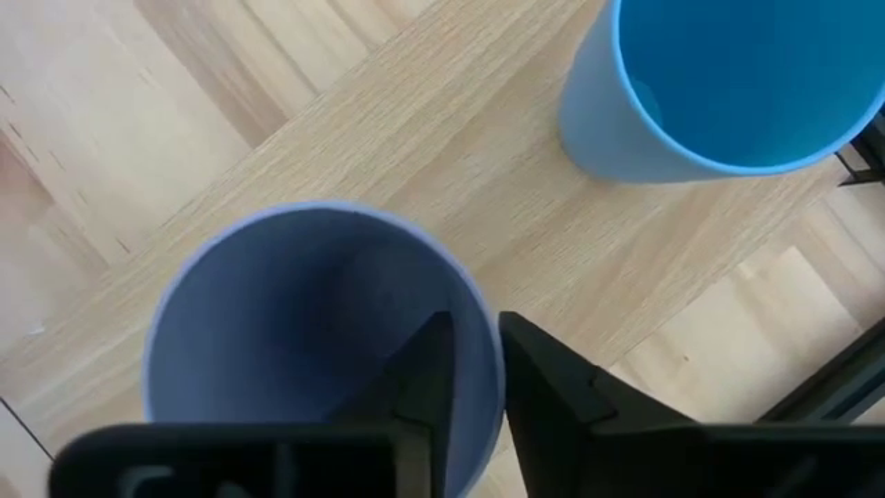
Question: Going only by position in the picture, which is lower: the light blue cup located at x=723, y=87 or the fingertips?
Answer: the fingertips

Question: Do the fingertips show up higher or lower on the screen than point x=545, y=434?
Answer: higher

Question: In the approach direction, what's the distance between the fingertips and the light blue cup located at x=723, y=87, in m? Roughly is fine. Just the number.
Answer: 0.09

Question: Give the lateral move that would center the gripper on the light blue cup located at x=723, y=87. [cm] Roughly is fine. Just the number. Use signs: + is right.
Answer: 10

